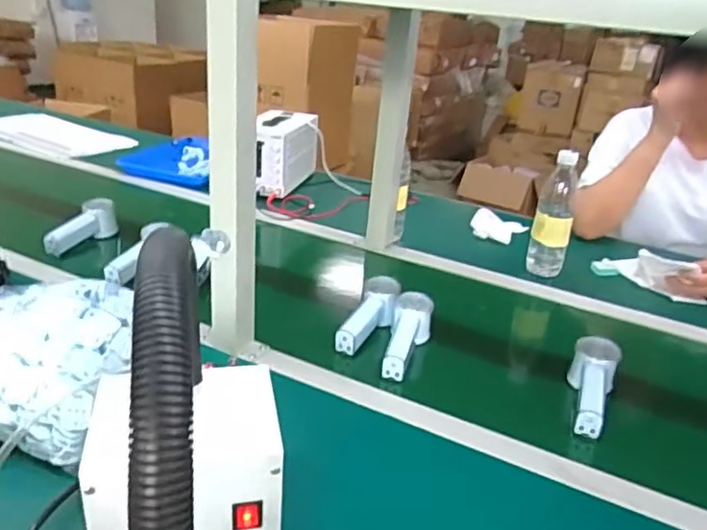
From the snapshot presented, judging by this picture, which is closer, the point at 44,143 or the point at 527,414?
the point at 527,414

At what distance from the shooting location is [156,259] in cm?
32.5

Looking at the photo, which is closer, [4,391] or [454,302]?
[4,391]

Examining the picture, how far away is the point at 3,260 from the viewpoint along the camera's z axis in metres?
0.933

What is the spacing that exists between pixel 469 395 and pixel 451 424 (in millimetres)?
567

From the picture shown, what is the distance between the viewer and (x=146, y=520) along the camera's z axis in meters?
0.258

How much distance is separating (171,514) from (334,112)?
8.102 ft

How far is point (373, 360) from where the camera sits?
2.740 ft

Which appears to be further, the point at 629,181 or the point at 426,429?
the point at 629,181

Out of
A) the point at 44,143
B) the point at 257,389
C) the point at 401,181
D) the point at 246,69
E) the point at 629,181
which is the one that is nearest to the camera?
the point at 257,389

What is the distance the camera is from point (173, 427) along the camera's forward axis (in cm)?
26.6

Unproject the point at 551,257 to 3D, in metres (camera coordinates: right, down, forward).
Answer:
(0.375, -0.014, 1.152)

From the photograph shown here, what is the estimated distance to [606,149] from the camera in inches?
54.81

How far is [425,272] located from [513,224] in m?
0.236

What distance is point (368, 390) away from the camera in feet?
2.543

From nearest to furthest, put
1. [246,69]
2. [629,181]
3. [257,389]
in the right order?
[257,389] → [246,69] → [629,181]

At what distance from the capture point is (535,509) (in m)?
0.670

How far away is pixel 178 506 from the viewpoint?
266mm

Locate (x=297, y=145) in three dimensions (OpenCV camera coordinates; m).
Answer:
(-0.135, -0.288, 1.465)

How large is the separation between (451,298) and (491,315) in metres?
0.091

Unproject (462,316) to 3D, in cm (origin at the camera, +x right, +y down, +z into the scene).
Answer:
(23.1, 10.9, 128.7)

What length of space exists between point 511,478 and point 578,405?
0.415ft

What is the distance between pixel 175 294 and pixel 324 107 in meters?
2.397
